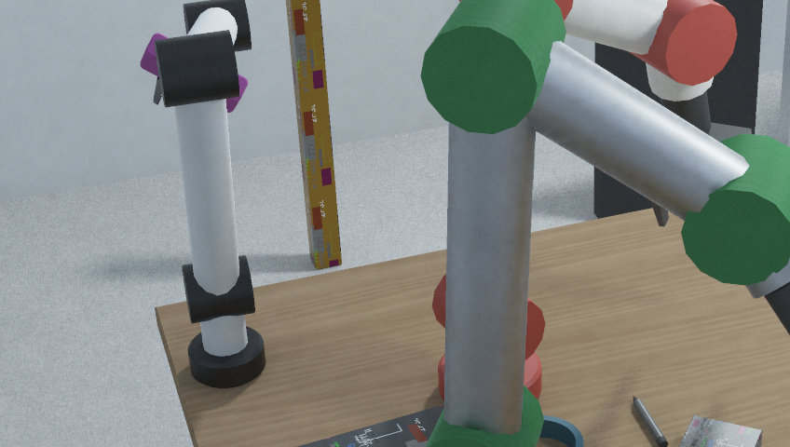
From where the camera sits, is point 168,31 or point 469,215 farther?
point 168,31

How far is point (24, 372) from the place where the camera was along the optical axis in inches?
139.64

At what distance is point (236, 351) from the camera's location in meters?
1.917

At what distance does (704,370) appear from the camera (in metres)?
1.900

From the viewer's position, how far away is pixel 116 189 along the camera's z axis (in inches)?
165.90

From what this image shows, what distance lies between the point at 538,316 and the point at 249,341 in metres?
0.352

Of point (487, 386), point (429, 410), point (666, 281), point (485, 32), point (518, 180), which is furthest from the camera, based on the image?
point (666, 281)

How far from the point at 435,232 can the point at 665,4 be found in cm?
227.6

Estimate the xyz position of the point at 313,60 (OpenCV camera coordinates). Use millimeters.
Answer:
(-175, -348, 3569)

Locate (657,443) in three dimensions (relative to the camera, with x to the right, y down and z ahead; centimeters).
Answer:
(28.1, 23.6, 178.4)

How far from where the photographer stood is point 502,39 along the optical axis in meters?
1.277

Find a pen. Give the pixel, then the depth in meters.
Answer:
(649, 422), 1.806 meters

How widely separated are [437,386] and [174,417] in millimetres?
1573

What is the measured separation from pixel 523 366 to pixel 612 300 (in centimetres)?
56.4

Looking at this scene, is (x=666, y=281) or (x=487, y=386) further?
(x=666, y=281)

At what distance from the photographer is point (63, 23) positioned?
4011 millimetres

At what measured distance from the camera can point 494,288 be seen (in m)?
1.420

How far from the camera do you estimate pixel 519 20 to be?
4.271ft
